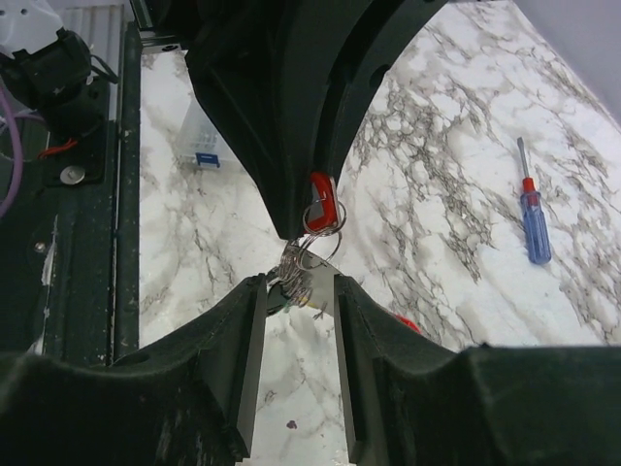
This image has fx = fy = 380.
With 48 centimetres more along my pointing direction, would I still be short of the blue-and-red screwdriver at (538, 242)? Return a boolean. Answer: False
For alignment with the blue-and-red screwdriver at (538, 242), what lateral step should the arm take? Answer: Right 0.277 metres
